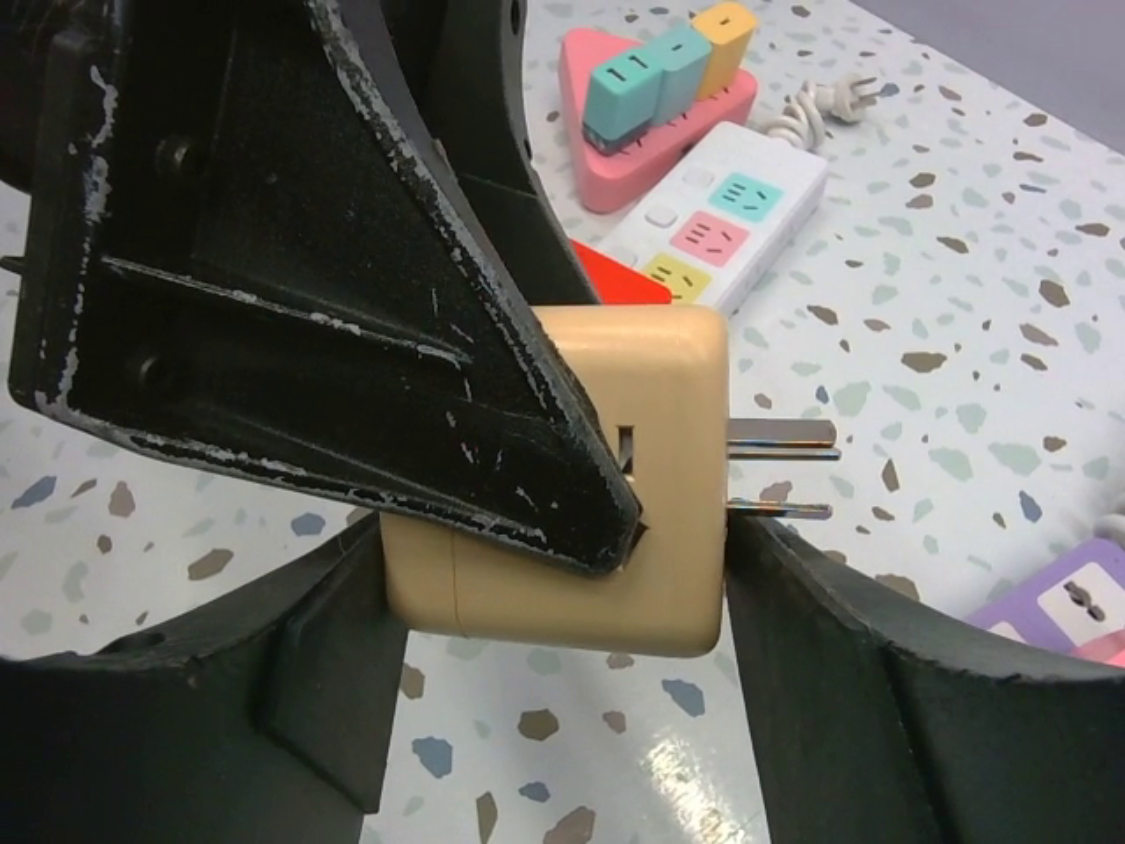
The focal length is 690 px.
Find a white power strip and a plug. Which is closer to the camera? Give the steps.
White power strip: pixel (709, 229), depth: about 38.4 cm
Plug: pixel (651, 364), depth: about 10.1 cm
Comparison: 10.1 < 38.4
Closer: plug
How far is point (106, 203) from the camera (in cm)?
8.5
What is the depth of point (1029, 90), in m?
0.513
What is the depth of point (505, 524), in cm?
10.0
